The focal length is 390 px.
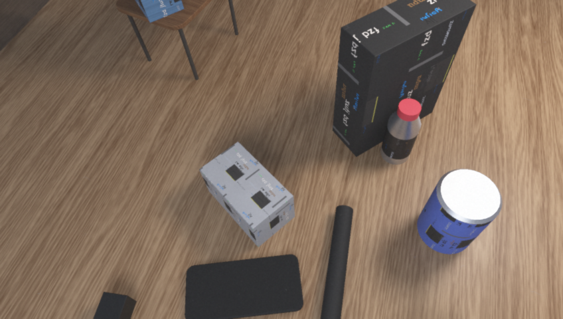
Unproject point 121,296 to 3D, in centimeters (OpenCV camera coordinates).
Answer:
(-20.4, 17.5, 49.4)

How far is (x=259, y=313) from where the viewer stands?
0.497m

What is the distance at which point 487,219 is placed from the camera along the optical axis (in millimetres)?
441

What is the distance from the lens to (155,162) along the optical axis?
0.643 meters

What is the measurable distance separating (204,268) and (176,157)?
0.668ft

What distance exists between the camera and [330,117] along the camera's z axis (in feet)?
2.204

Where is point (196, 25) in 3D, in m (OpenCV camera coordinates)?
(-0.182, -0.286, 0.829)

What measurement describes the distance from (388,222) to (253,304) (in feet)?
0.728

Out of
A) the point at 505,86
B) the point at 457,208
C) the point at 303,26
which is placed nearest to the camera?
the point at 457,208

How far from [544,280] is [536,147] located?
215 millimetres

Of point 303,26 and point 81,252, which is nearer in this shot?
point 81,252

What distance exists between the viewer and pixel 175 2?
63.0 cm

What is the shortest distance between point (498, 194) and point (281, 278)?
287 millimetres

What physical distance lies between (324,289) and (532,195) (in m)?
0.339

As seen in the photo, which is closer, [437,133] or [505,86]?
[437,133]

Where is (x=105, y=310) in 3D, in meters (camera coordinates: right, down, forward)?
(-0.221, 0.188, 0.486)

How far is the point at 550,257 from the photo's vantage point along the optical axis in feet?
1.707

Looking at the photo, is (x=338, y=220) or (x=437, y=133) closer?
(x=338, y=220)

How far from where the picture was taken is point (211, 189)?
1.875 ft

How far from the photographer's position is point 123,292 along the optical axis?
0.529m

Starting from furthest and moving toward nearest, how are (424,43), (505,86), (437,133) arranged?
(505,86)
(437,133)
(424,43)

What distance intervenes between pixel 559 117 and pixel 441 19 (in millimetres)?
330

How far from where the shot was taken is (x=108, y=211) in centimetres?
59.9
